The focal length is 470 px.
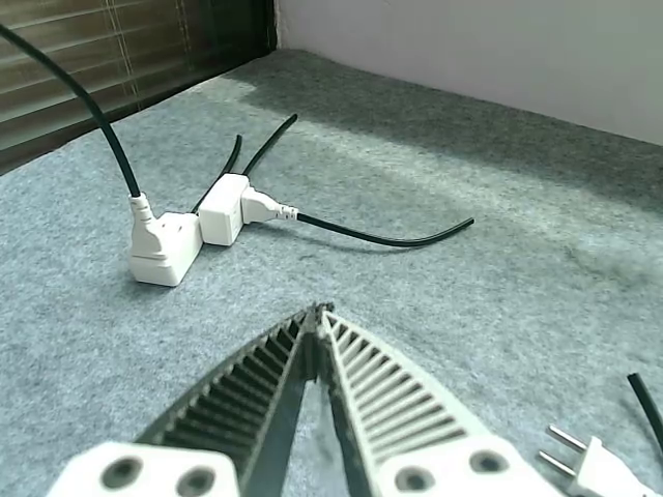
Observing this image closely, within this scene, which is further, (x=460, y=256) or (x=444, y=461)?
(x=460, y=256)

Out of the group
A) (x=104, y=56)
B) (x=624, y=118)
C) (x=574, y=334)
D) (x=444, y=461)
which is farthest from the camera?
(x=104, y=56)

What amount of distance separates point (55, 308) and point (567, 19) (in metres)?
0.430

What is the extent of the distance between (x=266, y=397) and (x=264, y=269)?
0.194 meters

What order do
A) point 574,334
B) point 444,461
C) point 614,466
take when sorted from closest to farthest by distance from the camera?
point 444,461
point 614,466
point 574,334

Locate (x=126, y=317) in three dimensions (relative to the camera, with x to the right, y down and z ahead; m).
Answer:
(-0.115, 0.038, 0.263)

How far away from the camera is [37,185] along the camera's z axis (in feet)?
1.198

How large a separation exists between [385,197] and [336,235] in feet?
0.186

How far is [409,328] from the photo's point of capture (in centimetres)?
25.2

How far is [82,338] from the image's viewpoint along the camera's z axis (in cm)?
25.2

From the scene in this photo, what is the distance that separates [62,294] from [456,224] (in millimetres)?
251

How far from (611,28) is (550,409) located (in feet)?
1.032

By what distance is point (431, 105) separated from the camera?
455 mm

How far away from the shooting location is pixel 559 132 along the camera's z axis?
1.341 feet

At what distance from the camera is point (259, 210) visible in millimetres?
311

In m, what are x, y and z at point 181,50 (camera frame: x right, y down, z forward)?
(-0.167, -0.222, 0.524)

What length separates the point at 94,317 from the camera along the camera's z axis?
0.864ft

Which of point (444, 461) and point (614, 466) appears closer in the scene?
point (444, 461)

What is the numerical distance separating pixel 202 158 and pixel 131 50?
0.178m

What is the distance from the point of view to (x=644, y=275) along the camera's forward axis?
0.277 m

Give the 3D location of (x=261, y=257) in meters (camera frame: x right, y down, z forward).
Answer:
(-0.045, 0.005, 0.298)

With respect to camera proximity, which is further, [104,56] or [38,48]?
[104,56]

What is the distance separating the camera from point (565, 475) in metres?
0.192
